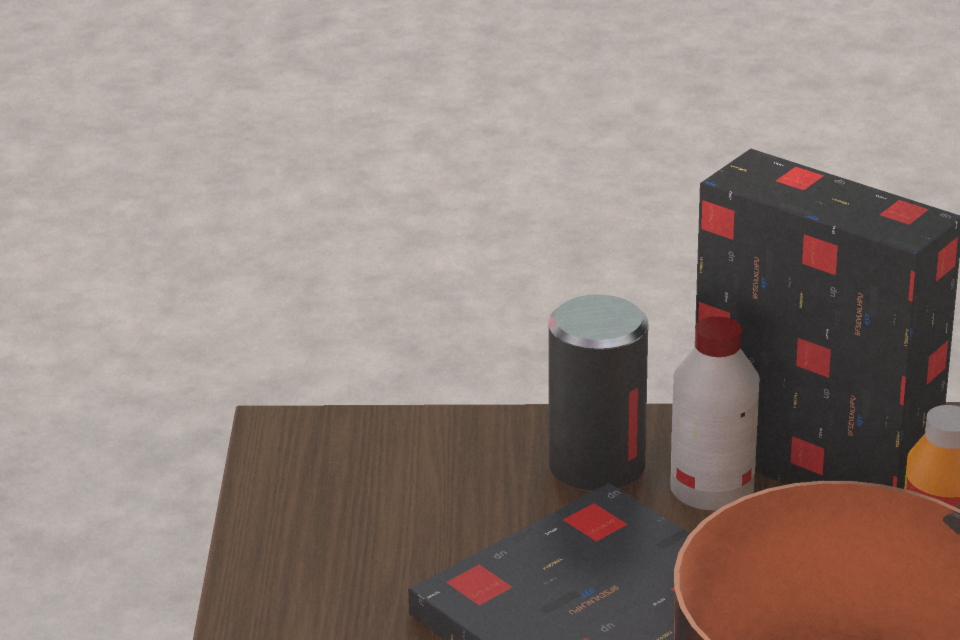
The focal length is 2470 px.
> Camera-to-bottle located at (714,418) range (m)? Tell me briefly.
About 1.61 meters.
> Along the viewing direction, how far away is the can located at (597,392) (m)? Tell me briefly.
Roughly 1.62 meters from the viewpoint.
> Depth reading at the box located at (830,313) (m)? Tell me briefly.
Its depth is about 1.59 meters.
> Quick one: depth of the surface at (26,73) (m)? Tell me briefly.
Around 4.20 meters.
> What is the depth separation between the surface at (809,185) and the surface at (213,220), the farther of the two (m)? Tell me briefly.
The gap is 2.15 meters.
